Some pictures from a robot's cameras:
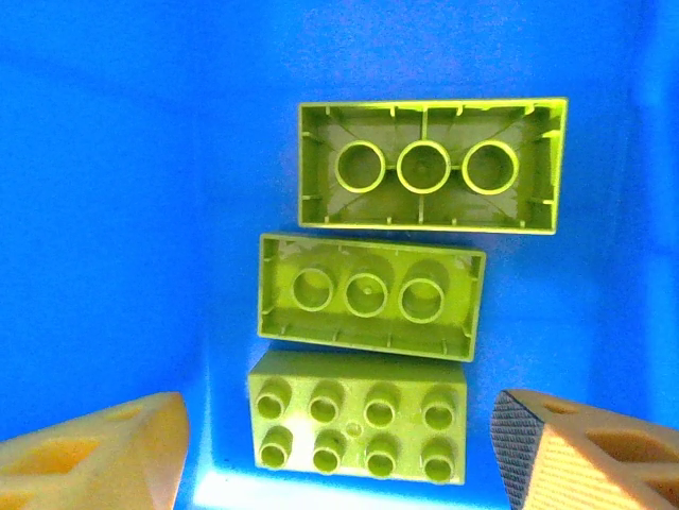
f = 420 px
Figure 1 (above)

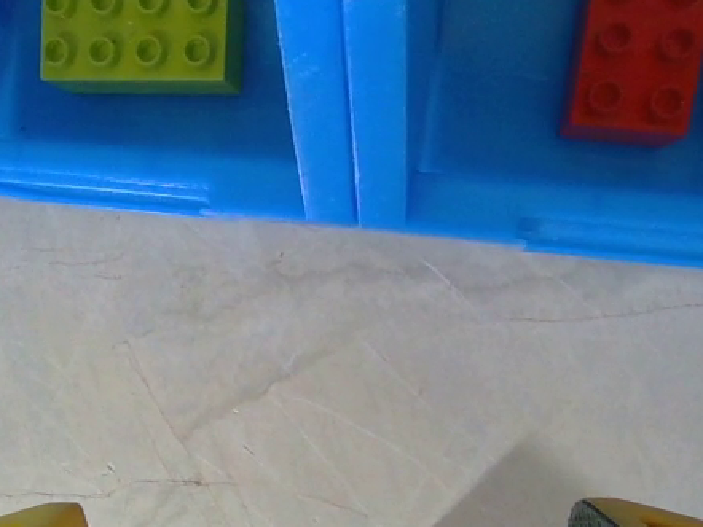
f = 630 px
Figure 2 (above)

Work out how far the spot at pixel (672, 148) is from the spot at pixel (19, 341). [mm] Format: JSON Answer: {"estimate_mm": 234}
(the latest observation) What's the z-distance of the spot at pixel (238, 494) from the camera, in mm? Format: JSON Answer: {"estimate_mm": 219}
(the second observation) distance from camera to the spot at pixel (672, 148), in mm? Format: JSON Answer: {"estimate_mm": 196}
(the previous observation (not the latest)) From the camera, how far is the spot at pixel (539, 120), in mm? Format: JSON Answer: {"estimate_mm": 110}
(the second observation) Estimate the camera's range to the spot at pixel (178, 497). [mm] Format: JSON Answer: {"estimate_mm": 222}
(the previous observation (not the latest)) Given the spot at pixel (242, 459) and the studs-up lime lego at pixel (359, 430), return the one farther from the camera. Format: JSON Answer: {"estimate": "spot at pixel (242, 459)"}
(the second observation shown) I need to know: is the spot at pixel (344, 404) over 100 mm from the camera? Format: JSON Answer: {"estimate": true}
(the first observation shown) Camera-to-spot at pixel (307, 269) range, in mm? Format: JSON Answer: {"estimate_mm": 122}
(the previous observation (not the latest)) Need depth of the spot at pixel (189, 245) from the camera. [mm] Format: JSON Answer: {"estimate_mm": 136}
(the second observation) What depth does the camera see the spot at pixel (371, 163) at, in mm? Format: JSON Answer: {"estimate_mm": 135}
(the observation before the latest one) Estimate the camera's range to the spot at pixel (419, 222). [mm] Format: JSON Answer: {"estimate_mm": 116}
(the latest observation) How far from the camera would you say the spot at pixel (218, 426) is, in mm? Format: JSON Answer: {"estimate_mm": 220}
